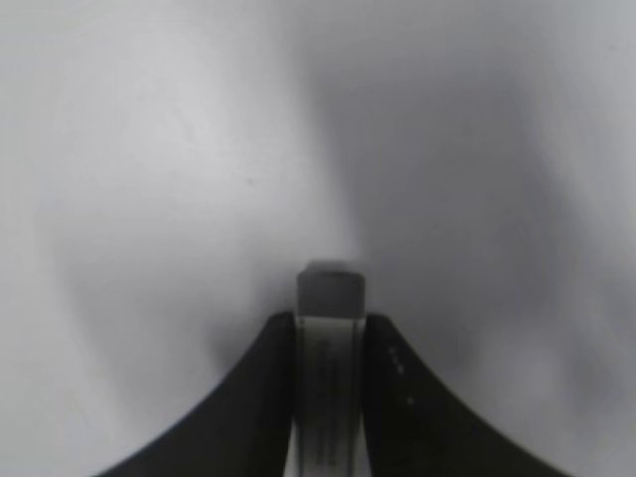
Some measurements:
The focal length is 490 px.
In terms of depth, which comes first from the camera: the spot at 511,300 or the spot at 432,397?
The spot at 432,397.
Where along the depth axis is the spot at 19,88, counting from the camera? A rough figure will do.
4 inches.
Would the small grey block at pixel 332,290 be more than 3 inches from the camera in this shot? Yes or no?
Yes.
